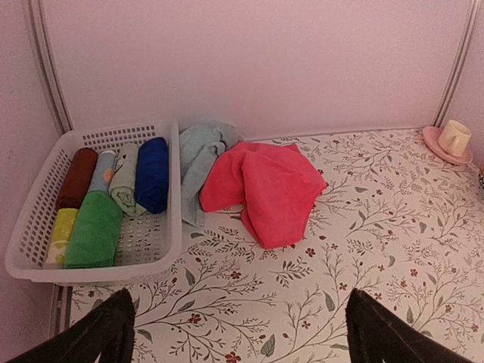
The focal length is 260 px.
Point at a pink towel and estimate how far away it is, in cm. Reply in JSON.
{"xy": [271, 179], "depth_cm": 45.4}
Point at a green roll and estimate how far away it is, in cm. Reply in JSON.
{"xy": [93, 243], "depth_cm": 32.2}
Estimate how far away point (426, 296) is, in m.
0.32
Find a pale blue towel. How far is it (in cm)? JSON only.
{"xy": [204, 141], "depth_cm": 49.4}
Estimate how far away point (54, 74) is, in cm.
41.4
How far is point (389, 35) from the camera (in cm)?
53.3
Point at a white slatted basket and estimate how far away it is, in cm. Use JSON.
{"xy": [150, 238], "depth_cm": 40.6}
